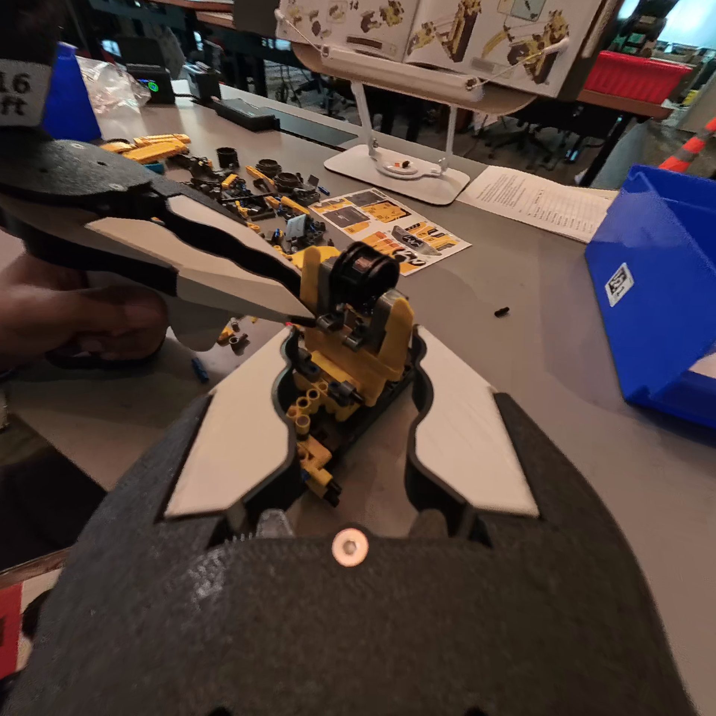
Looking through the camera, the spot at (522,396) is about 24cm away.
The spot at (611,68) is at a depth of 113cm.
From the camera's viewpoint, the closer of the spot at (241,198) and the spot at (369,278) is the spot at (369,278).
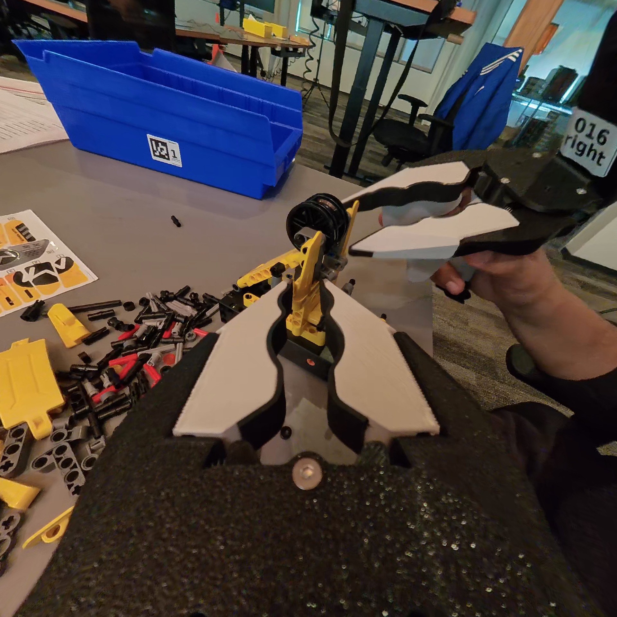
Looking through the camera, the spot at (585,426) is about 27cm away.
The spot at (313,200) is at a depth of 14cm.
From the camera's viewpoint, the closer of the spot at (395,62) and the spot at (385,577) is the spot at (385,577).
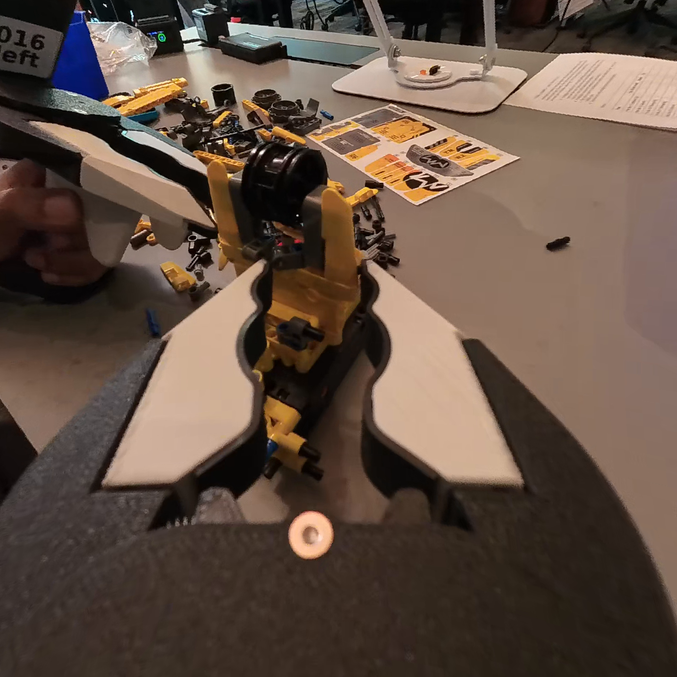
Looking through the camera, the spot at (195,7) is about 266cm away.
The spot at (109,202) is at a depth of 18cm.
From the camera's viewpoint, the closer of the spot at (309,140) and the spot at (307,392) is the spot at (307,392).
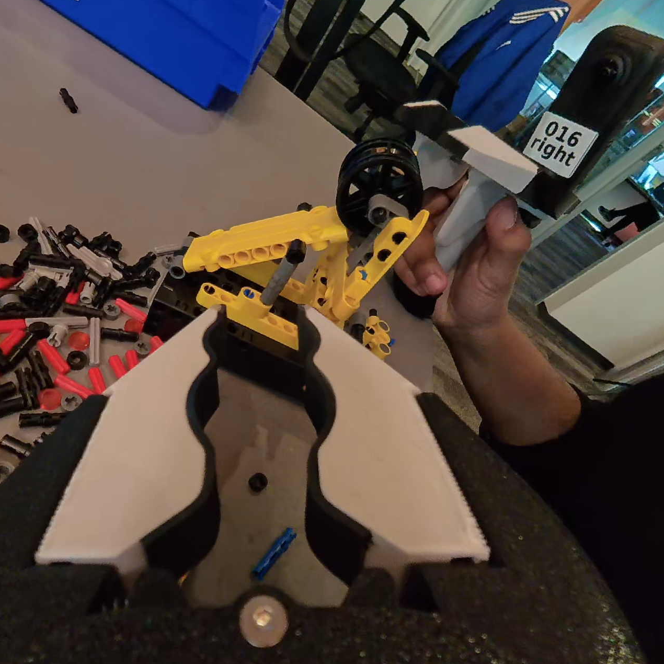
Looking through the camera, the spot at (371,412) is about 9cm away.
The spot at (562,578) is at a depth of 6cm.
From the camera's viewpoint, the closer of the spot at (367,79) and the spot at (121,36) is the spot at (121,36).
